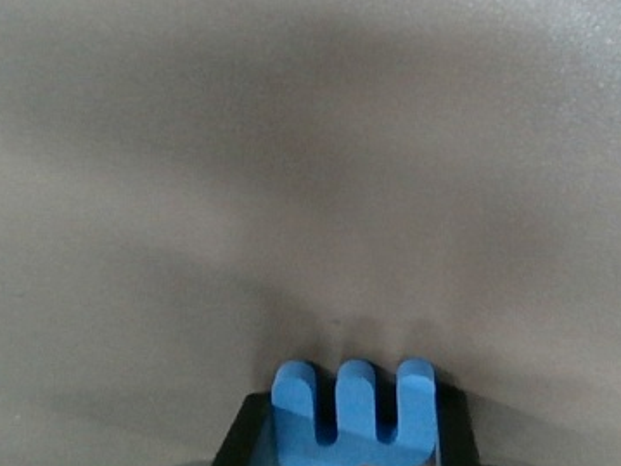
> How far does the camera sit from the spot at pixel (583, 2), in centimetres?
around 12.3 centimetres
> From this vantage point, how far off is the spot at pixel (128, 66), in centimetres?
around 14.4 centimetres
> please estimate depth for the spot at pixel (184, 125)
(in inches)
around 5.7 inches
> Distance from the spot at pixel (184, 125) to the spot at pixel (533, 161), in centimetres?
around 7.4 centimetres
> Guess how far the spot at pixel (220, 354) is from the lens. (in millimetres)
around 160 millimetres
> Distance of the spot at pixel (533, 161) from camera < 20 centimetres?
yes
